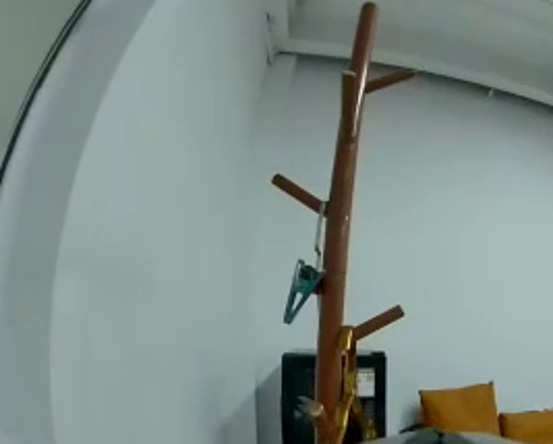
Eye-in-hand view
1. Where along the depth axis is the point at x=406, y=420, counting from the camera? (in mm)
1272 millimetres.
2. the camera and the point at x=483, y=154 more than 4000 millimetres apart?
No.
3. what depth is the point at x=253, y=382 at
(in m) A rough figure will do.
I'd estimate 1.47 metres.
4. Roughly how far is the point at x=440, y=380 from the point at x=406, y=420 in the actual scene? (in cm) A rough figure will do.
The distance is about 27 centimetres.
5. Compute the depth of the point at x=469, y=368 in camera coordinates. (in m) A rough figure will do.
Maybe 1.28 metres.
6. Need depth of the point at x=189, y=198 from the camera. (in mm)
I'd say 1216 millimetres.
